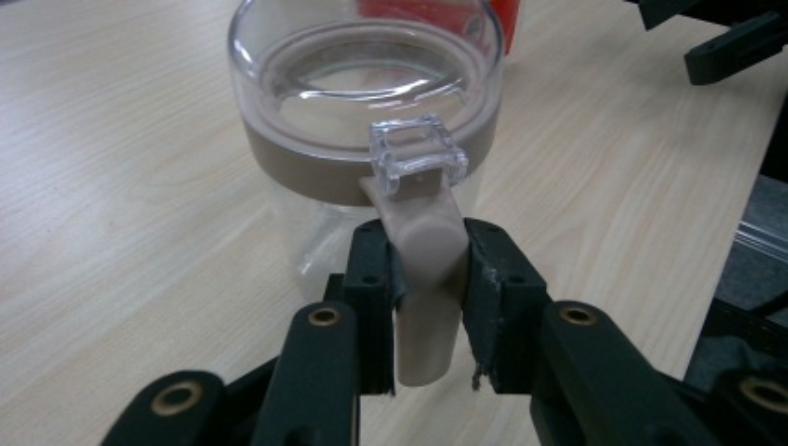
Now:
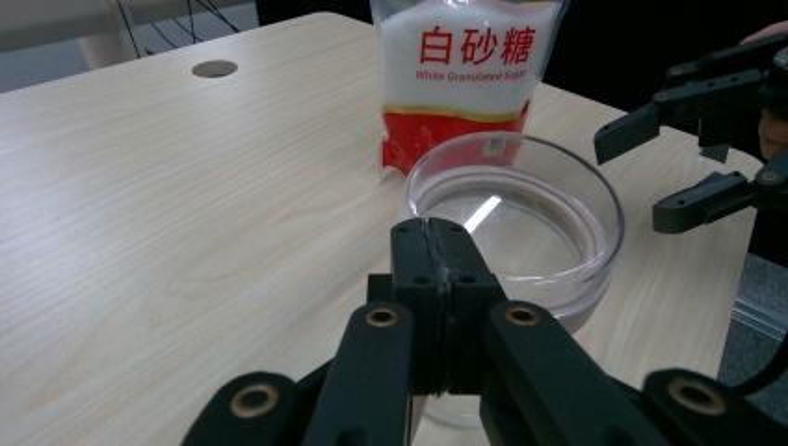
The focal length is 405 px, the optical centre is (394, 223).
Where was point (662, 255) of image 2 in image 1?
[672, 143]
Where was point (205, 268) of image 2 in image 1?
[168, 173]
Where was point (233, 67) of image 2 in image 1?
out of view
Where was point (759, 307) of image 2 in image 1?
[784, 234]
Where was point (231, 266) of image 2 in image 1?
[196, 170]
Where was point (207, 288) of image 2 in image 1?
[170, 192]
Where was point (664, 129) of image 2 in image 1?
[683, 17]
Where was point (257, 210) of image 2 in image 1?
[225, 117]
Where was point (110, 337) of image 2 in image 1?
[67, 240]
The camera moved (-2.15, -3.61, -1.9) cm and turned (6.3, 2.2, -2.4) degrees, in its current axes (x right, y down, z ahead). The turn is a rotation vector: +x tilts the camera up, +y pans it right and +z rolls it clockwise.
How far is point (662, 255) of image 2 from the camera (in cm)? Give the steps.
Same point in image 1: (672, 143)
Lens distortion: small
Without the rotation = (672, 143) rotated by (-6.3, -2.2, 2.4) degrees = (648, 201)
Disparity in y = 201 - 255 = -54 px
Pixels from centre = 201 - 223 = -22 px
Depth = (focal length * move down - pixels from centre * move ahead) / disparity = (405 * (-3.61) - (-22) * (-1.9)) / (-54) = (-1462.05 - 41.8) / (-54) = -1503.85 / (-54) = 27.8 cm
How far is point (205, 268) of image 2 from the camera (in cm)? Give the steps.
Same point in image 1: (168, 173)
Lens distortion: small
Without the rotation = (168, 173) rotated by (-6.3, -2.2, 2.4) degrees = (151, 207)
Disparity in y = 207 - 268 = -61 px
Pixels from centre = 207 - 223 = -16 px
Depth = (focal length * move down - pixels from centre * move ahead) / disparity = (405 * (-3.61) - (-16) * (-1.9)) / (-61) = (-1462.05 - 30.4) / (-61) = -1492.45 / (-61) = 24.5 cm
